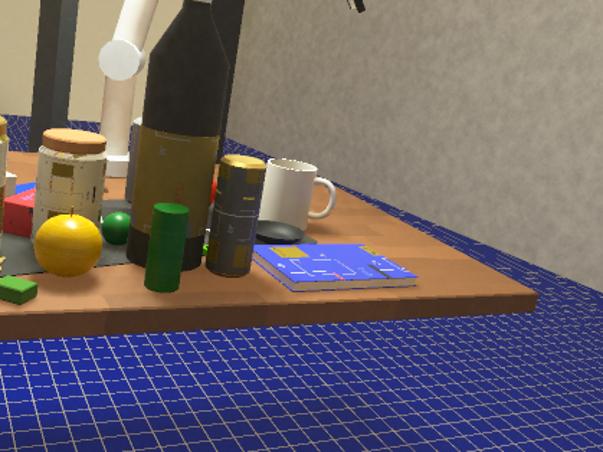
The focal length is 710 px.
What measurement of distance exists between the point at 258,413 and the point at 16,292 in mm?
1191

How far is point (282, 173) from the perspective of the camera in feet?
3.293

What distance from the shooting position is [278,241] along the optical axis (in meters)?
0.926

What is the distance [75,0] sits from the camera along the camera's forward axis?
1.894 meters

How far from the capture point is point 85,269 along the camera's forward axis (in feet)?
2.340

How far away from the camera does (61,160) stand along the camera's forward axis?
2.435ft

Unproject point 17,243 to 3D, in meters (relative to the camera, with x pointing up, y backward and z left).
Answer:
(-0.020, -0.788, 0.320)

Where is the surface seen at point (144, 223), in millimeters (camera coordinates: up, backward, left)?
(2, -775, 173)

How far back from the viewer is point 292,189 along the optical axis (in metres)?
1.008

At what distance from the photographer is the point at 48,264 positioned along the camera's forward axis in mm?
696

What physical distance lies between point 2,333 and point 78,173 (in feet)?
0.644

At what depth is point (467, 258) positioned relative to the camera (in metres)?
1.054

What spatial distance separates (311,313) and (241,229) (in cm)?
12.1

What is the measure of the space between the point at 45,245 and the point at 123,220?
0.140 m

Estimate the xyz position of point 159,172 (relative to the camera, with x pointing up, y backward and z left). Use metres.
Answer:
(0.058, -0.755, 0.153)

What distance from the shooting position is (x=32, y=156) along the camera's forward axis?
120.4 cm

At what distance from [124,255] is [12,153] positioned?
51.2cm

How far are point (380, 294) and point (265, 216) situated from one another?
256mm
